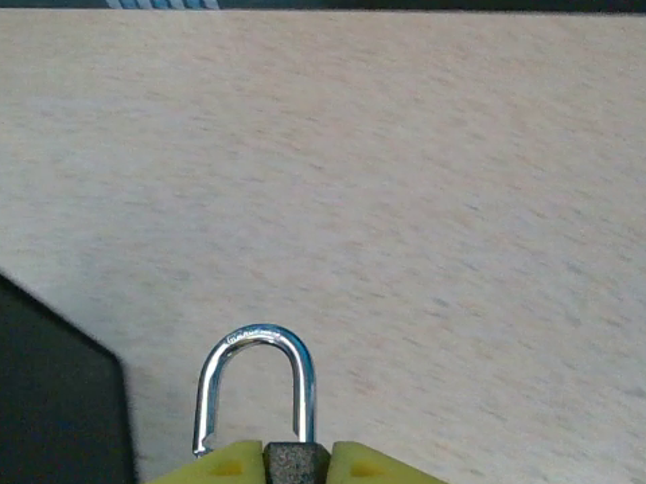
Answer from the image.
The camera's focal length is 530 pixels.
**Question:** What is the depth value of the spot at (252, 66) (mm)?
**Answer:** 449 millimetres

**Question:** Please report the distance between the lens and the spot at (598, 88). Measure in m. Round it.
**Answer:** 0.38 metres

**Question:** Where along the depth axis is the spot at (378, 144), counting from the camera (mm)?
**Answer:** 384 millimetres

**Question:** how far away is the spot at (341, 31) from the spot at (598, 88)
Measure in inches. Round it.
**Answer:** 8 inches

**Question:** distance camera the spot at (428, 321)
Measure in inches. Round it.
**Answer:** 12 inches

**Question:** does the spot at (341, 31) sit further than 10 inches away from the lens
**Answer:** yes

